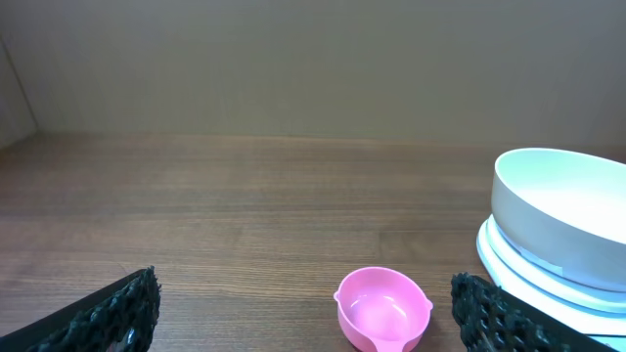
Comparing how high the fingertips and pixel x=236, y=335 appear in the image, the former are higher.
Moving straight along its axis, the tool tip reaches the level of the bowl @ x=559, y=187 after 24 cm.
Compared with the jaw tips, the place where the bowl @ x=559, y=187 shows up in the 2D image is higher.
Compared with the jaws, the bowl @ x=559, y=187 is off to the right.
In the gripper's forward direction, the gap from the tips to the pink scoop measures 13 cm.
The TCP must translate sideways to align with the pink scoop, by 6 cm to the right.
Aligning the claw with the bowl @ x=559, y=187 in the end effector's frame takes 28 cm to the right and 9 cm down.
